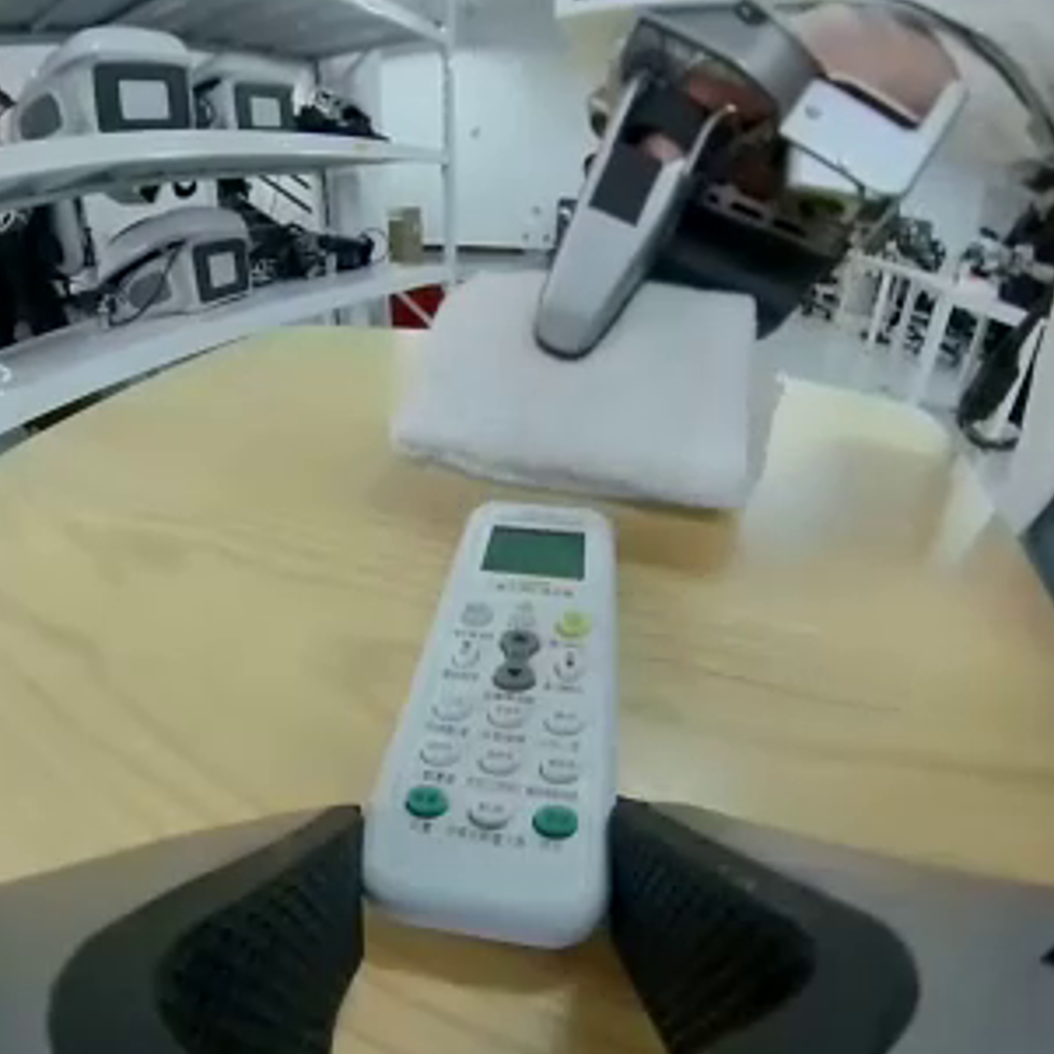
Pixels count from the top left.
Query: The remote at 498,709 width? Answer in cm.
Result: 4.4
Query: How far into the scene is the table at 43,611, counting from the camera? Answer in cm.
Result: 17.0
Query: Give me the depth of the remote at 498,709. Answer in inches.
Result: 4.2
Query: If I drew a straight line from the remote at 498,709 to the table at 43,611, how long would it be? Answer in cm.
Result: 18.4
